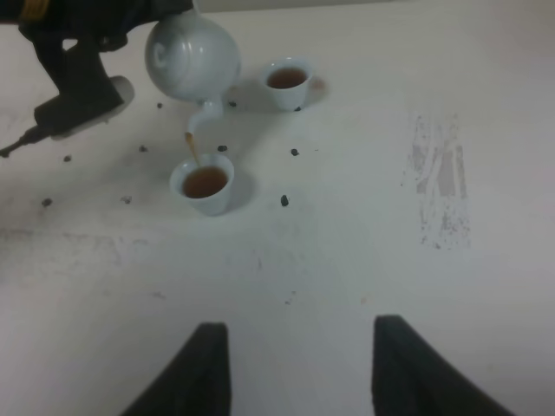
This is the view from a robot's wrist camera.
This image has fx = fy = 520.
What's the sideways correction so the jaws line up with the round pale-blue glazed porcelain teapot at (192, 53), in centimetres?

Left: 7.0 centimetres.

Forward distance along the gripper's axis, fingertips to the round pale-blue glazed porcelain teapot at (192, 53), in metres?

0.332 metres.

